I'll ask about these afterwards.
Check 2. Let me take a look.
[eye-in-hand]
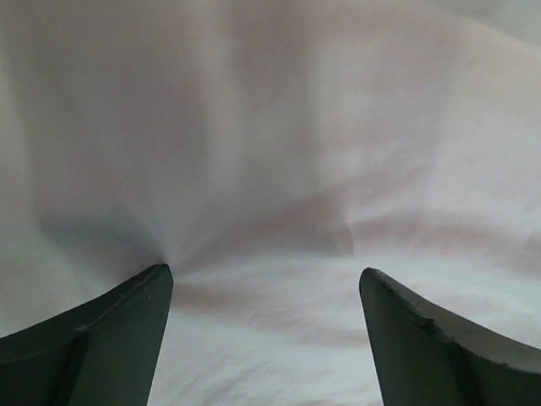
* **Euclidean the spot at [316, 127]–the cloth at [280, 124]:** 0.5 inches
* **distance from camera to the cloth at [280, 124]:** 5.5 inches
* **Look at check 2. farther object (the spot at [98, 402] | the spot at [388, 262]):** The spot at [388, 262]
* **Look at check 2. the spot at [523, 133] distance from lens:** 6.6 inches
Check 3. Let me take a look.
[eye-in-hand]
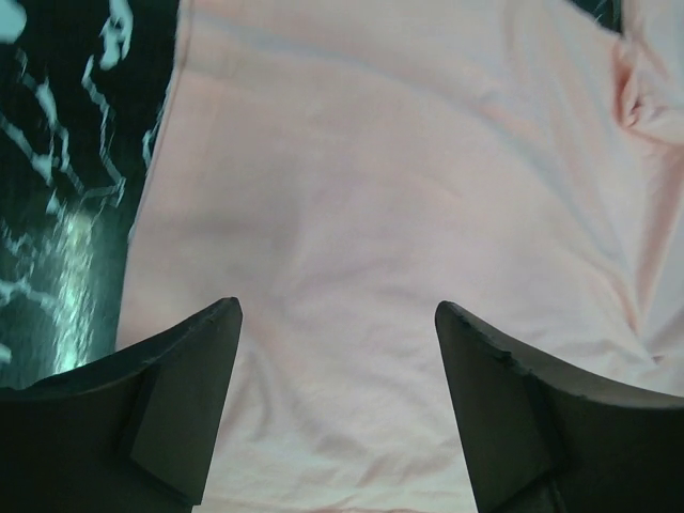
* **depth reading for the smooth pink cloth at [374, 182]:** 10.8 inches
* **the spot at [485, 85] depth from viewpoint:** 11.7 inches
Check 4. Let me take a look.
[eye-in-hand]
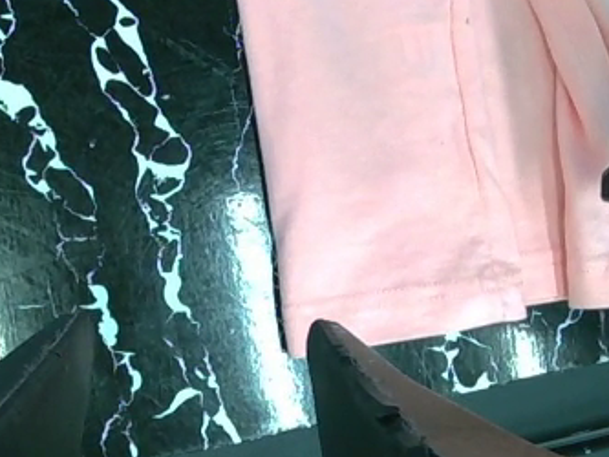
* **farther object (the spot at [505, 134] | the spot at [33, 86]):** The spot at [505, 134]
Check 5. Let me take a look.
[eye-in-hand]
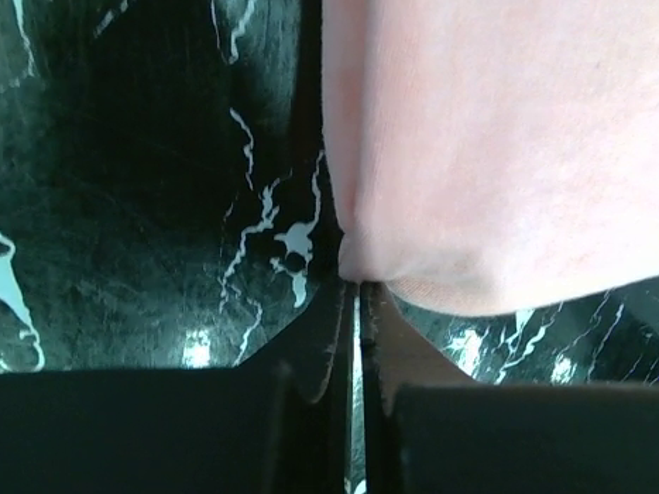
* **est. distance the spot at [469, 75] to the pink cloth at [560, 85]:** 0.9 inches
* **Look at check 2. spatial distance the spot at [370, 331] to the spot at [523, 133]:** 4.0 inches
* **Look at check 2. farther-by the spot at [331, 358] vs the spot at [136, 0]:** 3.5 inches
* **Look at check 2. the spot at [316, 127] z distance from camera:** 5.6 inches
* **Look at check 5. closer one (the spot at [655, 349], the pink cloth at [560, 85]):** The pink cloth at [560, 85]
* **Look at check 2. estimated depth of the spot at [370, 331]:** 5.5 inches
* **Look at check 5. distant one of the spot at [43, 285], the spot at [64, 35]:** The spot at [43, 285]
